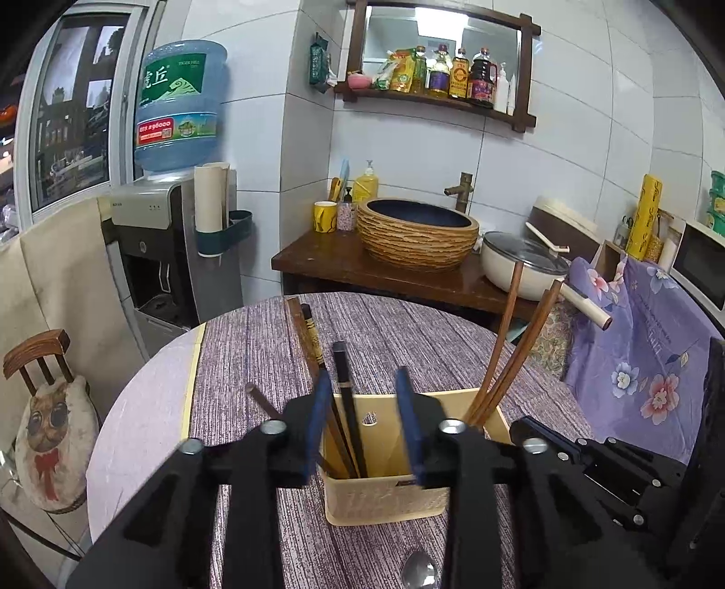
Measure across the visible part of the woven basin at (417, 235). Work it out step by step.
True size ≈ 35.0 cm
Opposite edges: (355, 222), (472, 248)
Size in pixels = sqrt((472 - 355)^2 + (248 - 222)^2) = 120 px
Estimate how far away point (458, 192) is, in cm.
89.2
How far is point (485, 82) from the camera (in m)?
0.653
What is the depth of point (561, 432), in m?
0.334
